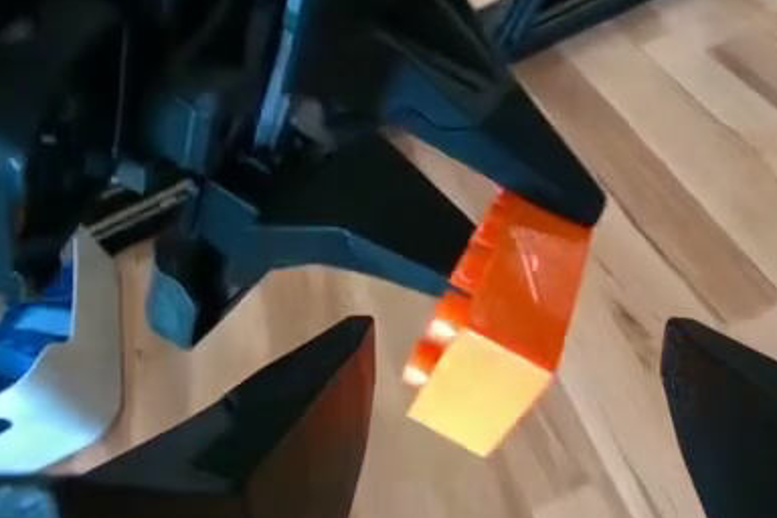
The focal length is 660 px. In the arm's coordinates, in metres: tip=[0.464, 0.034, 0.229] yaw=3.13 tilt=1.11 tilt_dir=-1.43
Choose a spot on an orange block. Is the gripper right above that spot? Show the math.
Orange block: pixel (488, 353)
Where the gripper would land: (542, 371)
Gap right in the picture: about -0.009 m
Gap up in the picture: about 0.003 m
Picture right, in the arm's axes = (cos(yaw), sin(yaw)) = (cos(3.13), sin(3.13)) = (-1.000, 0.012)
Picture up, in the arm's axes = (-sin(yaw), cos(yaw)) = (-0.012, -1.000)
Move = gap right * picture right + gap up * picture up = -0.009 * (-1.000, 0.012) + 0.003 * (-0.012, -1.000) = (0.009, -0.003) m
Target = tip + move = (0.464, 0.034) + (0.009, -0.003) = (0.473, 0.031) m
Length of the move = sqrt(0.009^2 + (-0.003)^2) = 0.009 m
Lined up (within 0.02 m)? 0.009 < 0.02, so yes
